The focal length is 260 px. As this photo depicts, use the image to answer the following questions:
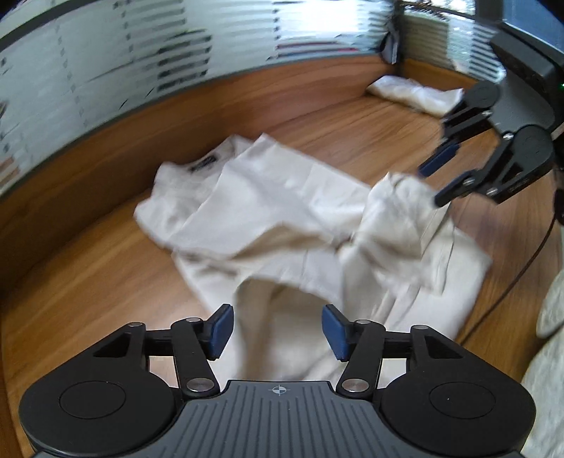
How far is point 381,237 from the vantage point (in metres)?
0.251

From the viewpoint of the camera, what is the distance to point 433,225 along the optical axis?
267 millimetres

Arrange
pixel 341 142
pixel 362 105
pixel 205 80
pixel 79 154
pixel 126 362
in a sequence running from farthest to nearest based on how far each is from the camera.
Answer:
pixel 362 105 → pixel 341 142 → pixel 205 80 → pixel 79 154 → pixel 126 362

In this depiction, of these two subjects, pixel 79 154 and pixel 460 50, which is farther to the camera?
pixel 460 50

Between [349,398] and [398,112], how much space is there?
27.34 inches

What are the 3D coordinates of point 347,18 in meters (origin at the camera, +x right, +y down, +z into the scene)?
(0.158, -0.541, 0.466)

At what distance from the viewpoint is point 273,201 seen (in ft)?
1.034

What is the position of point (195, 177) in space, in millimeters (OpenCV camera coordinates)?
(-133, -91, 377)

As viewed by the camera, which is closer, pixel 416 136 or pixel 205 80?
pixel 205 80

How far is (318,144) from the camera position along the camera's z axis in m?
0.444

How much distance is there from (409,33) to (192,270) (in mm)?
907

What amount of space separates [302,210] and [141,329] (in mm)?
245

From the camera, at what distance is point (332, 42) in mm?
485

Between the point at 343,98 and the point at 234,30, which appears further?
the point at 343,98

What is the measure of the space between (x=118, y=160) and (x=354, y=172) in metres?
0.358

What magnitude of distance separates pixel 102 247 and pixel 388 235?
1.182 ft

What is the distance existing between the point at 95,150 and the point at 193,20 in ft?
0.794

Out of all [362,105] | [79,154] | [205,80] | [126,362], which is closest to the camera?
[126,362]

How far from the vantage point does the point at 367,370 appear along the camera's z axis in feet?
0.210

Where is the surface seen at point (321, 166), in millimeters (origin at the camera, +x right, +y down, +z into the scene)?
(57, -107, 381)

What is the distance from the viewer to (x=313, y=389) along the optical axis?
2.27 inches

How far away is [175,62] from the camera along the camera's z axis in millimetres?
302

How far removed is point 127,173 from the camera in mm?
345
